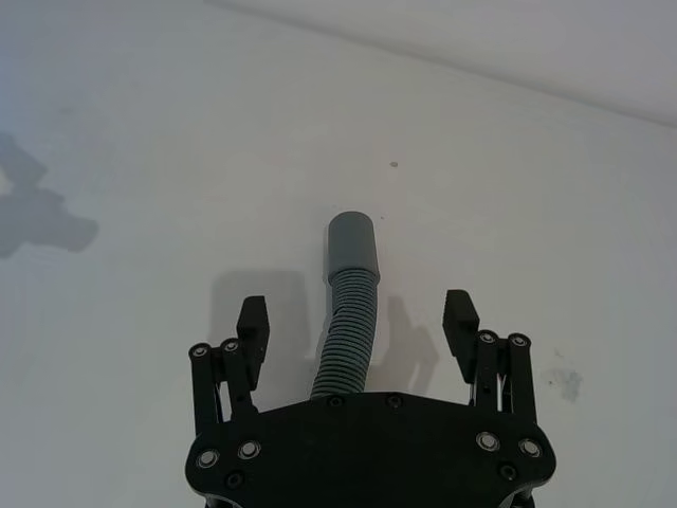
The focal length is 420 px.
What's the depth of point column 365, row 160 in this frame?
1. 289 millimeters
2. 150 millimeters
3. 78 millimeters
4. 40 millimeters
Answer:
1
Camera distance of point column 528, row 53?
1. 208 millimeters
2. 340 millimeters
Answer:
2
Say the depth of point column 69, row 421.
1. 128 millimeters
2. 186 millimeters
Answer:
2
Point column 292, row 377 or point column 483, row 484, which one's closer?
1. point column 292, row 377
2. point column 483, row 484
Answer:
2
